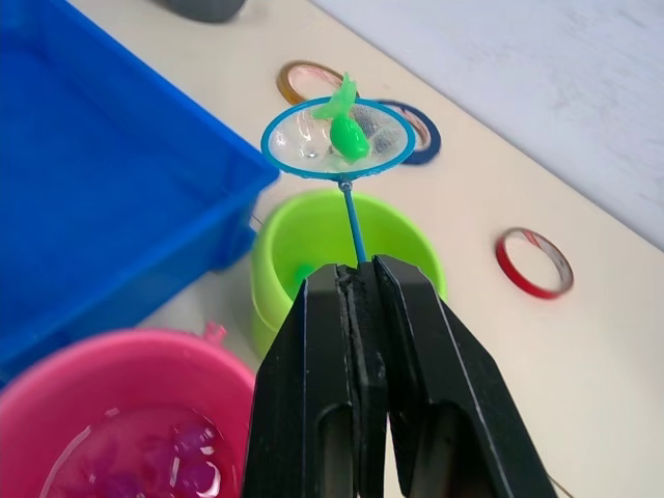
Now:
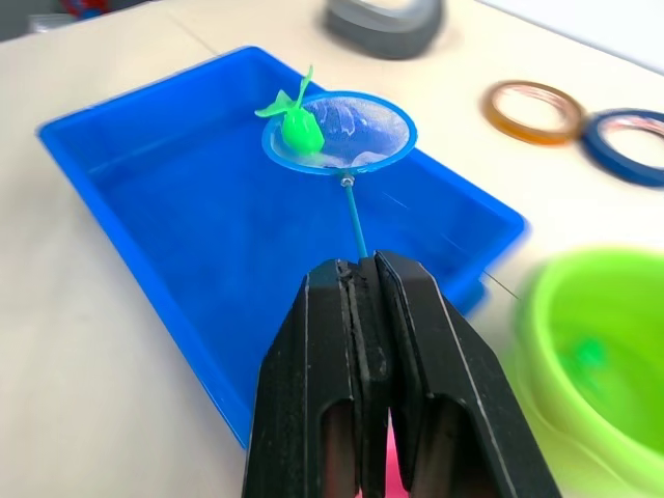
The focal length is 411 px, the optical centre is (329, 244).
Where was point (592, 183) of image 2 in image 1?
hidden
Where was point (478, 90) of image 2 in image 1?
[277, 65]
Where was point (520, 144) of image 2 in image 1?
hidden
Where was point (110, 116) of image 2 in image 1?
out of view
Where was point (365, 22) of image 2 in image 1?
out of view
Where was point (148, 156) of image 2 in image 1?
out of view
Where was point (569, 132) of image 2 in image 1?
hidden
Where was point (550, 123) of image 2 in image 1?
hidden
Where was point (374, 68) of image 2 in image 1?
[174, 25]
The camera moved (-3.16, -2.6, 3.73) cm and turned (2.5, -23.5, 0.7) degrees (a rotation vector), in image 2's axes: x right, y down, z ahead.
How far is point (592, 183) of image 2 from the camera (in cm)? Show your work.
Same point in image 1: hidden, so can't triangulate
Depth by eye ≈ 38.2 cm
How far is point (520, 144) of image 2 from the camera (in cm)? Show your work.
Same point in image 1: hidden, so can't triangulate
Depth by eye ≈ 42.0 cm
